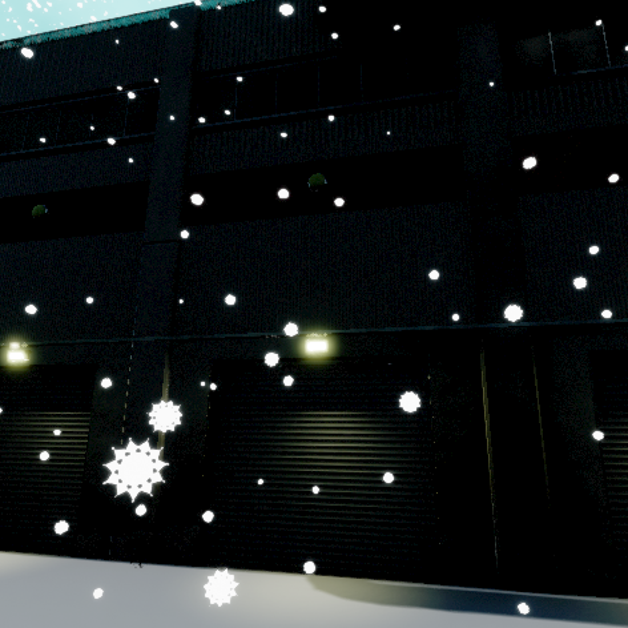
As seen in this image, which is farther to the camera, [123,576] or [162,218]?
[162,218]

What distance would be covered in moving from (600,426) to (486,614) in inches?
169

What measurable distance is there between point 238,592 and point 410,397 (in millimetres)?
6222

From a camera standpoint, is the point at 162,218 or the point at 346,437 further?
the point at 162,218

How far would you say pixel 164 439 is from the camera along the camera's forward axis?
9682mm

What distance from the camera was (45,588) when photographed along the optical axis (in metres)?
7.34

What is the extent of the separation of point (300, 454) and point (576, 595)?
5.64 metres

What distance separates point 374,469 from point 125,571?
5.40 meters

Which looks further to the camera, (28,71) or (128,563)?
(28,71)

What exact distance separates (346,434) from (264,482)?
213cm

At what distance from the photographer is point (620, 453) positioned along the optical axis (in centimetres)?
809

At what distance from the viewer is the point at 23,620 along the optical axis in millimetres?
6083

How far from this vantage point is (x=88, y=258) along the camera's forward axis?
1152 centimetres

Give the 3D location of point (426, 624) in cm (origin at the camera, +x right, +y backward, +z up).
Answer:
(165, -603, -458)

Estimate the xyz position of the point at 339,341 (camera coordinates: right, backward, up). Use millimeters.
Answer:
(578, -9485, -645)

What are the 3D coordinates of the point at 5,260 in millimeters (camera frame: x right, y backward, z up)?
(-8660, -12105, 1466)

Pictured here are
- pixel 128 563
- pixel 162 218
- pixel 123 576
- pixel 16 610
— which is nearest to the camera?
pixel 16 610

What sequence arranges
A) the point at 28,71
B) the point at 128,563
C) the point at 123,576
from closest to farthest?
1. the point at 123,576
2. the point at 128,563
3. the point at 28,71

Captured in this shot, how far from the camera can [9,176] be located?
12.9m

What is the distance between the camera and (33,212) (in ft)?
39.9

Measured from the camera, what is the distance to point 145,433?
9622mm

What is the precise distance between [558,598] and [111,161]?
14462 millimetres

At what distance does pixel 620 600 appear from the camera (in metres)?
6.97
